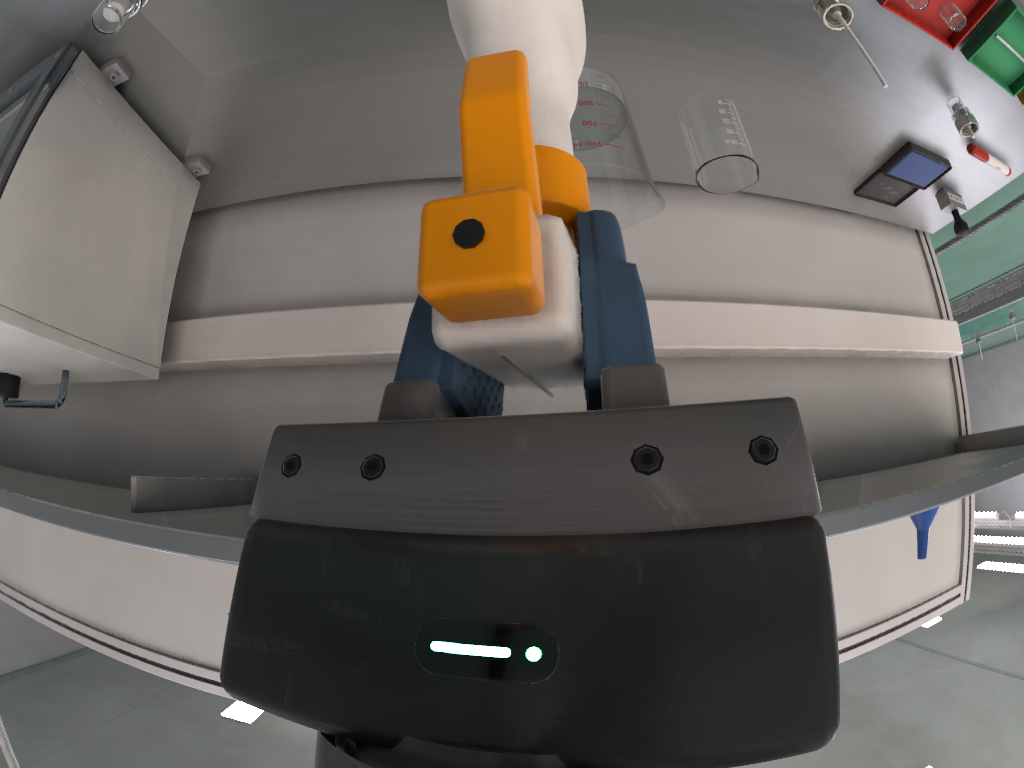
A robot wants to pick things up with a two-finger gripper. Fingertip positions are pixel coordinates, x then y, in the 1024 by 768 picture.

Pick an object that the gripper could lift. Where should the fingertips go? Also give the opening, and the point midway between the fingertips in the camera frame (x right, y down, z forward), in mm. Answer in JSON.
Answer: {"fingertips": [[677, 148], [756, 130]], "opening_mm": 88, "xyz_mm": [209, -250, 380]}

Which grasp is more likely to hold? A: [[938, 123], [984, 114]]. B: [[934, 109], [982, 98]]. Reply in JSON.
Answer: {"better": "A", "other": "misses"}

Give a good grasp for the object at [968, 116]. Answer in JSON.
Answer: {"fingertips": [[947, 125], [977, 108]]}

